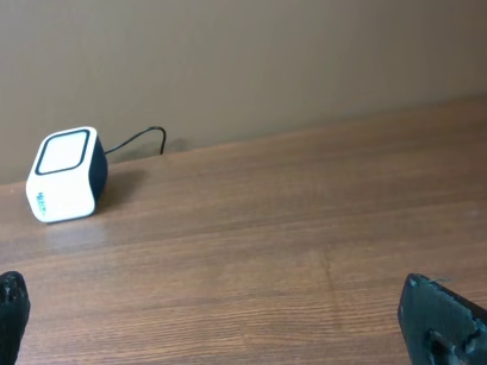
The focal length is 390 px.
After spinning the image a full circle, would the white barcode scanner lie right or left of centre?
left
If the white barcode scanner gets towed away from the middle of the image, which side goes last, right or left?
right
